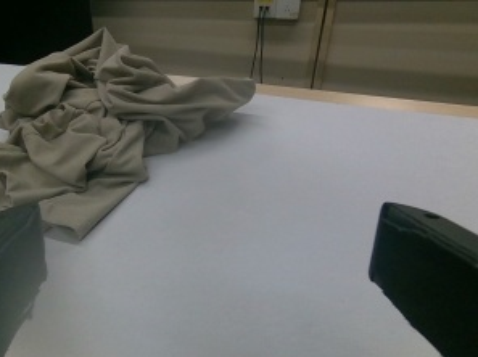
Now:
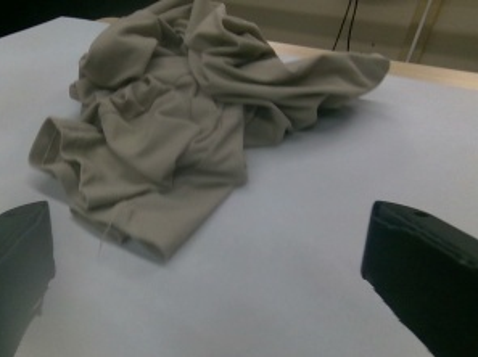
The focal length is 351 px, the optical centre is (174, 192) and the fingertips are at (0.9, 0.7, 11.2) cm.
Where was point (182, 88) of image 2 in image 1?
[93, 112]
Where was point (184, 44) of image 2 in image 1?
[95, 78]
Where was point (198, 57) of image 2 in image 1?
[104, 86]
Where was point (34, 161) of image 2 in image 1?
out of view
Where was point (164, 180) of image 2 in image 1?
[78, 182]
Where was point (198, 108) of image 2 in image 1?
[106, 126]
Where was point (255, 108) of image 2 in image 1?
[153, 124]
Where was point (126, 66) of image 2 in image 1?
[44, 97]
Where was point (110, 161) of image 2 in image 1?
[33, 173]
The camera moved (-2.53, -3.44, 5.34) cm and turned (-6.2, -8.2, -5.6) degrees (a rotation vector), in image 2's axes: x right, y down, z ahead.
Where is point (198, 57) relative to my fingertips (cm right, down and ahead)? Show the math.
Match in image 1: (104, 86)
Lens distortion: small
Without the rotation = (104, 86) rotated by (6.2, 8.2, 5.6) degrees = (166, 41)
Parallax in x = 166 - 198 = -32 px
Pixels from centre = 166 - 174 = -8 px
Depth = (focal length * move right - pixels from centre * move ahead) / parallax = (351 * (-2.53) - (-8) * 5.34) / (-32) = (-888.03 - (-42.72)) / (-32) = -845.31 / (-32) = 26.4 cm
Right of the camera = (x - centre x) * depth / focal length = (198 - 174) * 26.4 / 351 = 1.8 cm
Down from the camera = (y - centre y) * depth / focal length = (57 - 192) * 26.4 / 351 = -10.2 cm
From the fingertips = (right, down, depth) - fingertips = (1.8, -10.2, 26.4) - (0.9, 0.7, 11.2) = (0.9, -10.9, 15.2) cm
Would the fingertips close on that exact spot? no
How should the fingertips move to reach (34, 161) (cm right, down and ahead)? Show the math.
Match in image 1: out of view, so can't triangulate
Depth by eye ~ 23.6 cm
Right of the camera = (x - centre x) * depth / focal length = (34 - 174) * 23.6 / 351 = -9.4 cm
Down from the camera = (y - centre y) * depth / focal length = (161 - 192) * 23.6 / 351 = -2.1 cm
From the fingertips = (right, down, depth) - fingertips = (-9.4, -2.1, 23.6) - (0.9, 0.7, 11.2) = (-10.3, -2.8, 12.4) cm
Would the fingertips close on that exact spot? no
